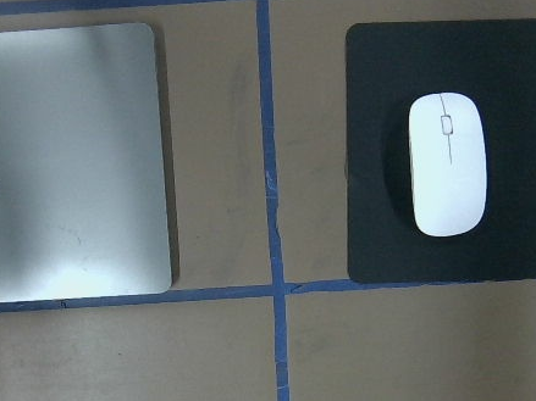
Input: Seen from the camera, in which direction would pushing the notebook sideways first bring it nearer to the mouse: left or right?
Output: right
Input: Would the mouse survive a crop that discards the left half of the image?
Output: yes
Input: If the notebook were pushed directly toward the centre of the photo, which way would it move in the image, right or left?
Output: right
